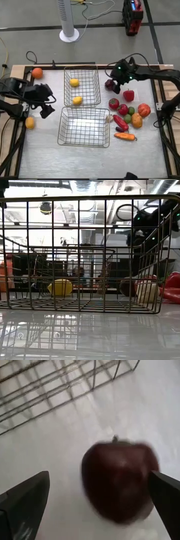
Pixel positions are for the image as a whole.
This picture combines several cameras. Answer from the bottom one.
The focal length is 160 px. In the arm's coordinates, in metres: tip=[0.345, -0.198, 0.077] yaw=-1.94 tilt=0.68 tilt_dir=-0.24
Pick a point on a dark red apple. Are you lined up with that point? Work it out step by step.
Dark red apple: pixel (119, 480)
Spot straight below the gripper: (100, 483)
Gap right in the image ≈ 0.015 m
Gap up in the image ≈ 0.001 m
Image right, in the arm's axes = (cos(yaw), sin(yaw)) = (cos(-1.94), sin(-1.94)) = (-0.361, -0.933)
Image up, in the arm's axes = (-sin(yaw), cos(yaw)) = (0.933, -0.361)
Move = gap right × image right + gap up × image up = 0.015 × (-0.361, -0.933) + 0.001 × (0.933, -0.361) = (-0.004, -0.014) m
Goal = tip + move = (0.345, -0.198) + (-0.004, -0.014) = (0.341, -0.212) m
Distance to move = √((-0.004)² + (-0.014)²) = 0.015 m
Lined up (within 0.02 m)? 0.015 < 0.02, so yes
